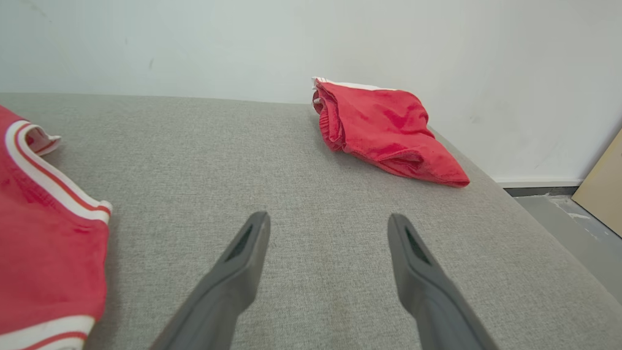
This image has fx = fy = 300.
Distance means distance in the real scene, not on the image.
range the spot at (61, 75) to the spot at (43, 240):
52.4 centimetres
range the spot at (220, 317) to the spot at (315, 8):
57.6 centimetres
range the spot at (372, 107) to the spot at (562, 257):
23.8 centimetres
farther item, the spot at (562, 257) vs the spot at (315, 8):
the spot at (315, 8)
